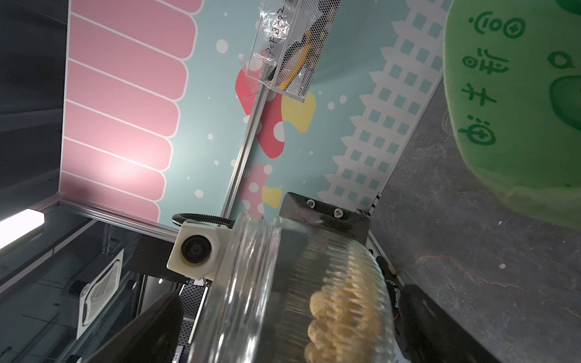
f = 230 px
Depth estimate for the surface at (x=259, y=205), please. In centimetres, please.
~75.6 cm.
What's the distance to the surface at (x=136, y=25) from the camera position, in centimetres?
~56.6 cm.
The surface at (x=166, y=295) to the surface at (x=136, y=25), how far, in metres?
~0.718 m.
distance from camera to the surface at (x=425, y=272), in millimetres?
~447 mm.
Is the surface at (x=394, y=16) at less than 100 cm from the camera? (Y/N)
Y.
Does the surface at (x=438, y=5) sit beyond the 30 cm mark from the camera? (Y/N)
Y.
